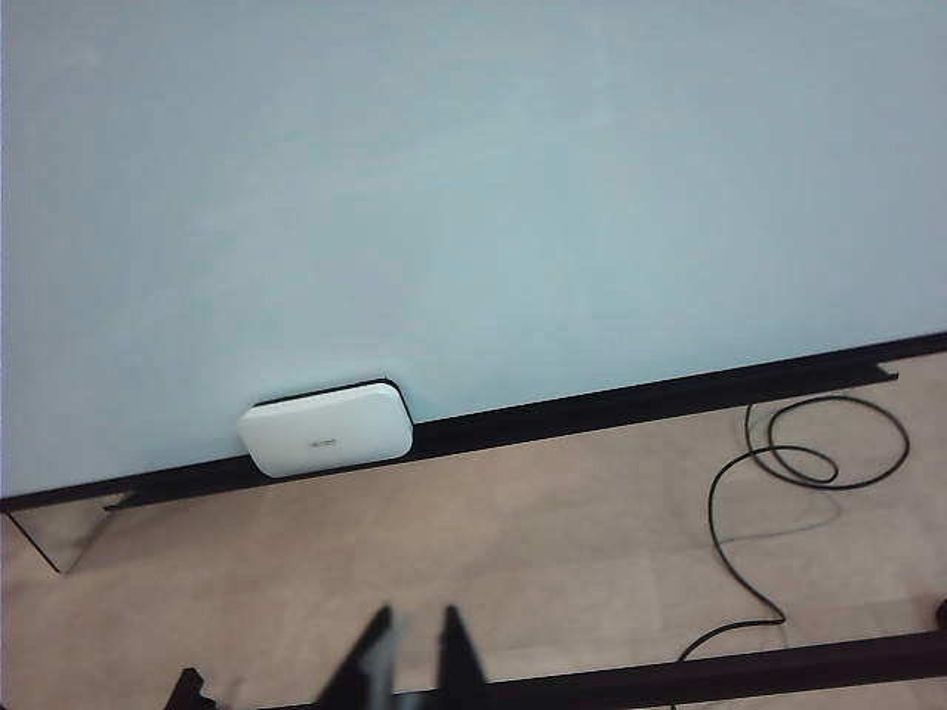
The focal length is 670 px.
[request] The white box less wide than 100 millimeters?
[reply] yes
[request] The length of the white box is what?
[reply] 133 millimeters
